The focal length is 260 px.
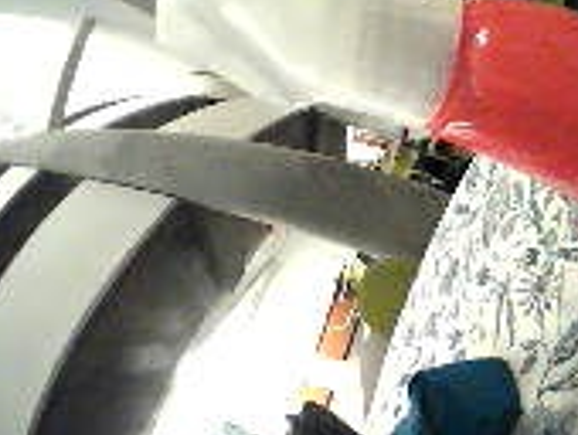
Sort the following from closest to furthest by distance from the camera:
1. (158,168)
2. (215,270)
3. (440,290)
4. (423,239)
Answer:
(440,290) → (423,239) → (158,168) → (215,270)

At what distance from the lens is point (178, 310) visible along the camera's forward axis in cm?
234.2

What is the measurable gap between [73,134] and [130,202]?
58.45 inches

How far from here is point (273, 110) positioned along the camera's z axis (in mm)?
3467

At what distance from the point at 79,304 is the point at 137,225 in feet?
2.405

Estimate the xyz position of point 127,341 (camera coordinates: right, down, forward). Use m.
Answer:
(-1.346, 0.965, 1.739)

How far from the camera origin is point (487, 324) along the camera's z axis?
0.925 feet

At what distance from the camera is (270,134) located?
3086 mm

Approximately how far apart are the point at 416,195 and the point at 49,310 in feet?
8.749

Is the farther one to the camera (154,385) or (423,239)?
(154,385)

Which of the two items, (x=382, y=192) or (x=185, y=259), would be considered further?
(x=185, y=259)

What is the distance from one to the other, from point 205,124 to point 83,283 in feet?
7.364

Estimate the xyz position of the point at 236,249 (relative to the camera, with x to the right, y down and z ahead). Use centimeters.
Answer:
(-64.4, 38.2, 311.8)

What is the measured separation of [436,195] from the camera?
1616 mm

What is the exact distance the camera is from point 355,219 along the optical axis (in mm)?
1705

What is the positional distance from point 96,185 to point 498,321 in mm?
3000

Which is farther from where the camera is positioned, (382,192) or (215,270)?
(215,270)

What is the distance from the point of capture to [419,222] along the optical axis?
5.241 feet

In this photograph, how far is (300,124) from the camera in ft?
12.561

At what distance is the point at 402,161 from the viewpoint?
3165mm

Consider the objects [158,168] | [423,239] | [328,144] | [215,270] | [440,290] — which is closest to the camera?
[440,290]

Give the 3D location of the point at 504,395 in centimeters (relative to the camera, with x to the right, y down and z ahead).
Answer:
(21.3, 15.8, 16.2)

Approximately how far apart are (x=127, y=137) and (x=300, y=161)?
1686 mm
